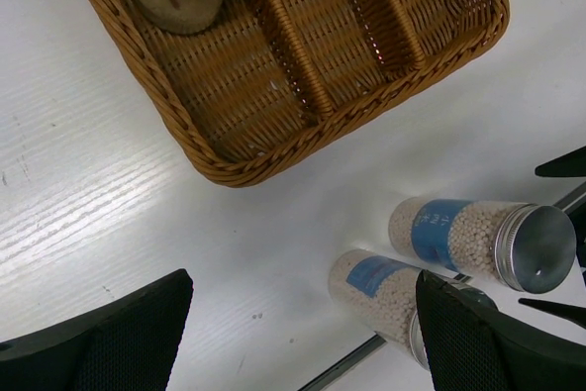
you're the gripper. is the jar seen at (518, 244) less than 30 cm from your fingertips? yes
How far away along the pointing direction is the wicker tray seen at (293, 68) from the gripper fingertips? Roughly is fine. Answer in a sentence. It's 20 cm.
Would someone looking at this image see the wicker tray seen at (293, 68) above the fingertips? Yes.
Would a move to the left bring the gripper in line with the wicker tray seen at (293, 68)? yes
